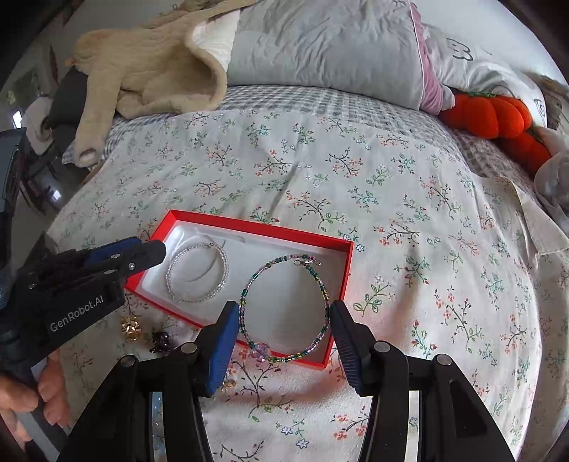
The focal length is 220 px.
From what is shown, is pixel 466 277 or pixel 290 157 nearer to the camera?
pixel 466 277

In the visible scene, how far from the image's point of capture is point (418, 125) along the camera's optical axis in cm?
36.6

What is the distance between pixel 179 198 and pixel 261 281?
0.205 metres

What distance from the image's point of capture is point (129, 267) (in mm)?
111

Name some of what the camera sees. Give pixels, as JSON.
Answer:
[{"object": "multicoloured bead bracelet", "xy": [284, 306]}]

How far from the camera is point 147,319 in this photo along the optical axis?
189 millimetres

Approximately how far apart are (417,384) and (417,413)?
0.429 feet

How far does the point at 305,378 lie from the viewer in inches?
6.06

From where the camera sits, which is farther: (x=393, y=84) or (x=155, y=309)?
(x=393, y=84)

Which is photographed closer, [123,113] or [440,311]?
[440,311]

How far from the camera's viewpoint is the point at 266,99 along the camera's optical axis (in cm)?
40.8

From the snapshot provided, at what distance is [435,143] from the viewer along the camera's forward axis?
0.310 metres

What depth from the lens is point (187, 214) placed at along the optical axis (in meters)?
0.194

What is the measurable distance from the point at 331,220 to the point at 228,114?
30.3 centimetres

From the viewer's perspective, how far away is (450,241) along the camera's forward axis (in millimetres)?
222

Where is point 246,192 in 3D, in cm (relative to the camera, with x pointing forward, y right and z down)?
(28.6, -5.3, -7.8)

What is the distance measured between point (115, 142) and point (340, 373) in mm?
782

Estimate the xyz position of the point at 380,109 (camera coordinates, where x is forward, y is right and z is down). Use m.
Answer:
(0.416, 0.230, -0.342)
